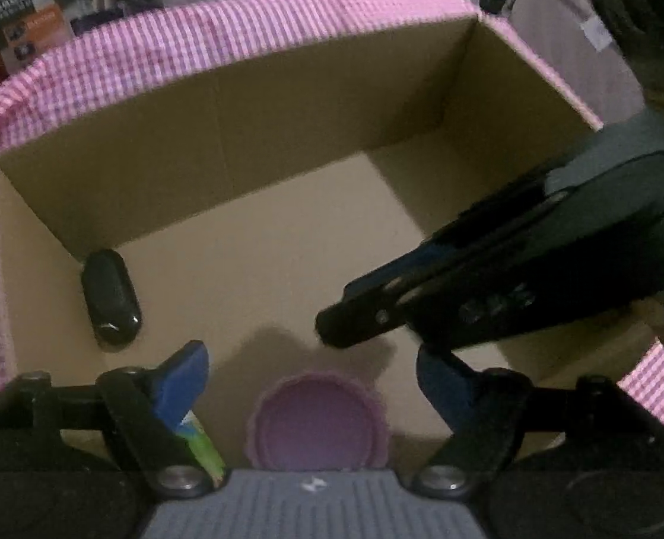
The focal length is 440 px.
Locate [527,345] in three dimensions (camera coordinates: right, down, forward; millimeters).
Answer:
(128, 51, 268)

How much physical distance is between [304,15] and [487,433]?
0.422 meters

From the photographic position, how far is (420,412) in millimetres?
246

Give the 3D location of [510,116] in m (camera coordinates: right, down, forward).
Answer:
(0.123, -0.103, 0.273)

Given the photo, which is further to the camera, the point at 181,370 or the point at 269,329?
the point at 269,329

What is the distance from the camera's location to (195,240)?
278 mm

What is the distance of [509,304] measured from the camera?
0.353ft

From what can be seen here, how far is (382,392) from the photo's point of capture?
250 mm

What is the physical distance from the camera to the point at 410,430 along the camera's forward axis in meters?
0.241

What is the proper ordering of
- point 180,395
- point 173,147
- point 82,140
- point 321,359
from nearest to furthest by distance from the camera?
point 180,395
point 82,140
point 173,147
point 321,359

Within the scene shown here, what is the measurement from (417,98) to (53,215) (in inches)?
10.07

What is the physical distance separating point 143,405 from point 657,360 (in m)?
0.355

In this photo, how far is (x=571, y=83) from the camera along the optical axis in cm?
63.8

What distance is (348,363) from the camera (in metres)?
0.255

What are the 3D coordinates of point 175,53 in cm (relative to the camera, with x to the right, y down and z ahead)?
(-13.9, -19.3, 34.4)

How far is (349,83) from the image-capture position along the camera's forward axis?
0.847ft

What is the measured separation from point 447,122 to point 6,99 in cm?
38.0

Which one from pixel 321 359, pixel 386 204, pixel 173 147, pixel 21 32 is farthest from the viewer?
pixel 21 32

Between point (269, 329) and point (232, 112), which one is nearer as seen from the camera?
point (232, 112)

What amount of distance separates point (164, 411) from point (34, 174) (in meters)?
0.160

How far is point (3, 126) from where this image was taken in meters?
0.291

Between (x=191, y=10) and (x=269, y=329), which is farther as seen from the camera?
(x=191, y=10)

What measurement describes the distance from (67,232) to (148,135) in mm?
81
